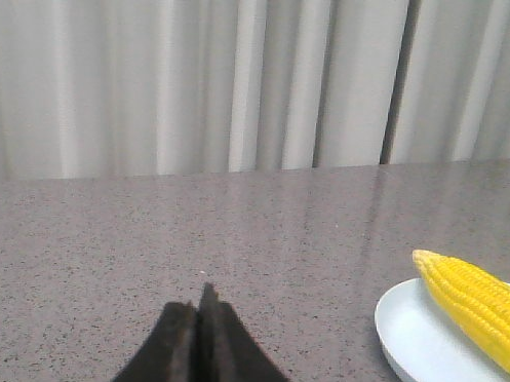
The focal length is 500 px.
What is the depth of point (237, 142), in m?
0.732
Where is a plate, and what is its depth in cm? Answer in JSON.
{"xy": [424, 353], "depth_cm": 37.4}
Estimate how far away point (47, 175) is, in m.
0.707
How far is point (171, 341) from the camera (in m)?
0.094
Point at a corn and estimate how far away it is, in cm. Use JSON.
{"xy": [481, 309], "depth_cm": 36.2}
